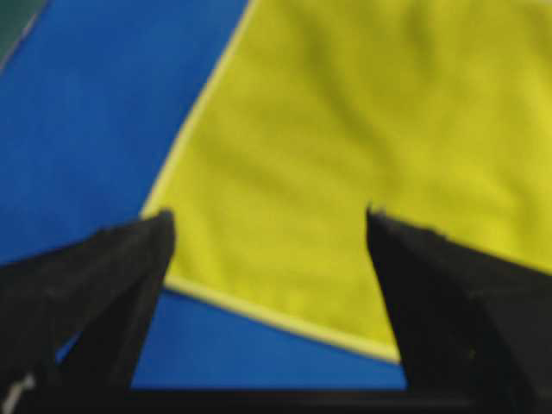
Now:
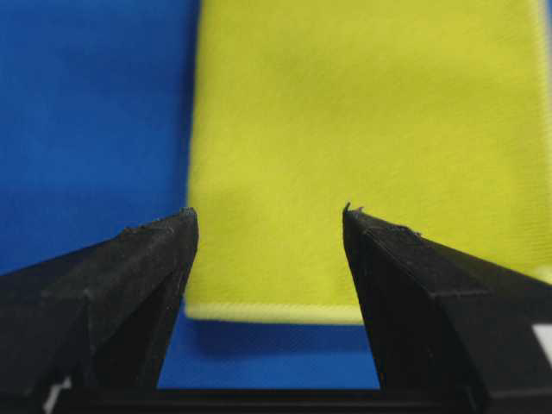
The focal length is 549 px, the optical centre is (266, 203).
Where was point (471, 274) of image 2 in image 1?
on the gripper
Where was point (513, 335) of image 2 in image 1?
on the gripper
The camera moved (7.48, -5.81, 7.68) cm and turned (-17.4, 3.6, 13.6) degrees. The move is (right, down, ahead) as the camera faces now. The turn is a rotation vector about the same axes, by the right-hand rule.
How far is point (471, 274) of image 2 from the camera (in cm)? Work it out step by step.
Match in image 1: it moves with the camera, so can't triangulate
Estimated depth ≈ 9.0 cm
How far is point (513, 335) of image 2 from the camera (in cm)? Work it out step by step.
Match in image 1: it moves with the camera, so can't triangulate
Estimated depth ≈ 7.1 cm
